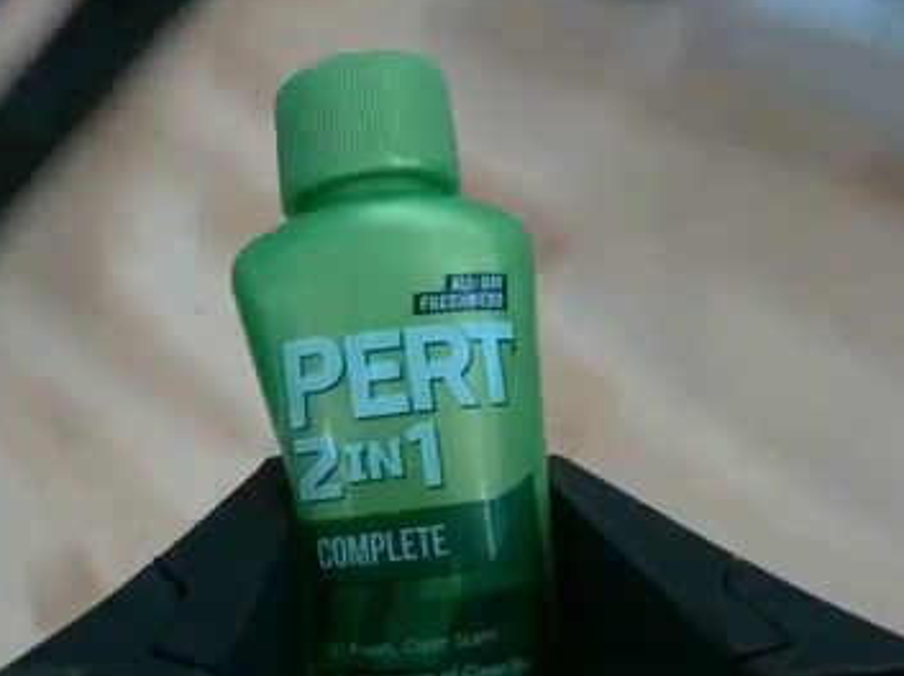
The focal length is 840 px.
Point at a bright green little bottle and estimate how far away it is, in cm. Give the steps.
Location: (403, 495)
Edges: (283, 455), (543, 434)
Apparent size = sqrt((543 - 283)**2 + (455 - 434)**2) = 261 px
Real size ~ 2.9 cm
Distance from the camera = focal length * real size / apparent size = 840 * 2.9 / 261 = 9.3 cm
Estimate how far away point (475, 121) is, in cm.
34.3
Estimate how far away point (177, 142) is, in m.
0.416
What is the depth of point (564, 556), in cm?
8.9
